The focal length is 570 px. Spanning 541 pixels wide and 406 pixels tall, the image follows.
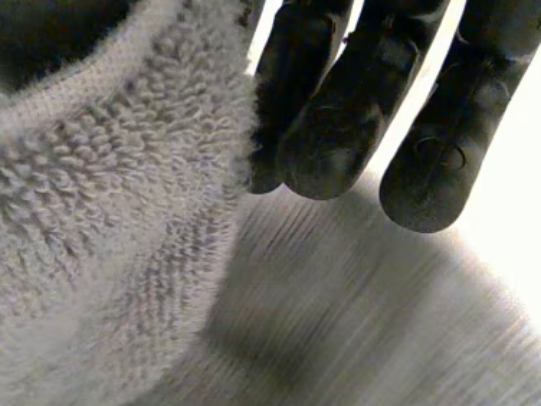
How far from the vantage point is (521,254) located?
0.619 meters

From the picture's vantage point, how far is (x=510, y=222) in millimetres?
620

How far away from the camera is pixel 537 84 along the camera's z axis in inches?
23.18

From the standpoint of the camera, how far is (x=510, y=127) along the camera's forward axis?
60.5cm
